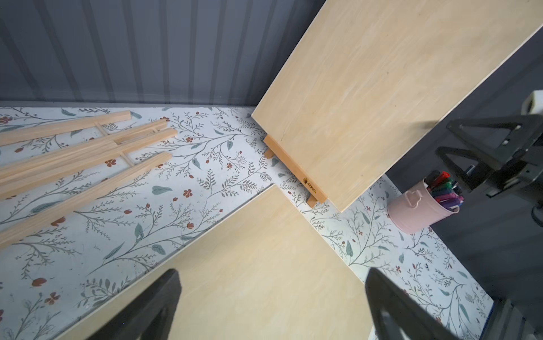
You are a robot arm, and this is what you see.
**Question:** What is the full left/right, up/down, forward/back move of the jaws toward the board at x=385, y=63?
[A] right: 199 millimeters, then down: 94 millimeters, then forward: 312 millimeters
[B] left: 199 millimeters, then down: 94 millimeters, then forward: 312 millimeters
[C] right: 199 millimeters, then up: 94 millimeters, then forward: 312 millimeters
[D] left: 199 millimeters, then up: 94 millimeters, then forward: 312 millimeters
**Answer:** C

